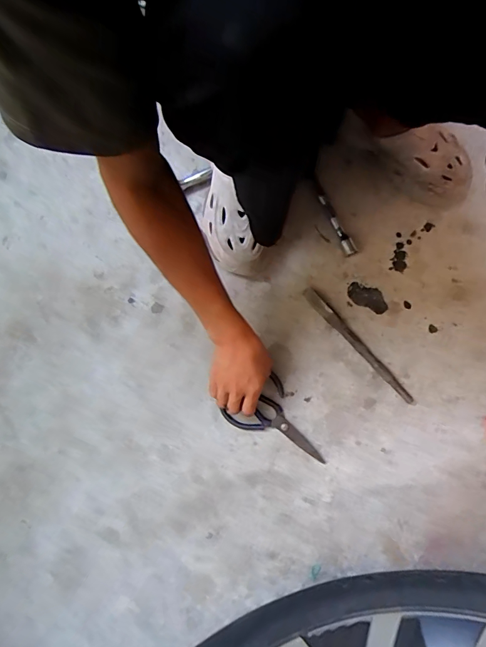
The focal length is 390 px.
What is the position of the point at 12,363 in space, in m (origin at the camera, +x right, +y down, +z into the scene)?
(-0.392, 0.069, 0.659)

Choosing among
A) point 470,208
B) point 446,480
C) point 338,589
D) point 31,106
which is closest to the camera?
point 31,106

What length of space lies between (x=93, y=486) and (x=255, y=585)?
297 mm

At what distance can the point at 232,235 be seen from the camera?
62.6 cm

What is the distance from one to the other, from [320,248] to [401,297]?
0.531 ft

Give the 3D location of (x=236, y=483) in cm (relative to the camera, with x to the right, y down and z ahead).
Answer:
(-1.1, 25.9, 62.5)

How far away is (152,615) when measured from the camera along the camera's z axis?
1.930 feet

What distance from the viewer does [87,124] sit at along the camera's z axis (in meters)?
0.30

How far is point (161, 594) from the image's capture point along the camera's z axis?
59.5cm

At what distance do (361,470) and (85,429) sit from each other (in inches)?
17.56

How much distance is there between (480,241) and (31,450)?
827mm

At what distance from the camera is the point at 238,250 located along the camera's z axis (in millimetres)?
625

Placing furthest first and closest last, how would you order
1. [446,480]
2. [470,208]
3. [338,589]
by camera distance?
[470,208] > [446,480] > [338,589]

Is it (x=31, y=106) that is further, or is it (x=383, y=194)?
(x=383, y=194)

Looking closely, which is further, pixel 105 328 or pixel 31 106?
pixel 105 328

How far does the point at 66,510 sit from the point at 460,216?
82.0 centimetres

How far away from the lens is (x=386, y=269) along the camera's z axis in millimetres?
667

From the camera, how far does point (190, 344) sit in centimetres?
66.2

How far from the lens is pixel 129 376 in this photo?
636mm

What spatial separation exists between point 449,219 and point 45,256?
27.86 inches

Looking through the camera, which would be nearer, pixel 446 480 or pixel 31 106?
pixel 31 106

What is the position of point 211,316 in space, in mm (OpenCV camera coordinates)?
(-41, -9, 516)

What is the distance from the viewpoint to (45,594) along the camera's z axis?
588 millimetres
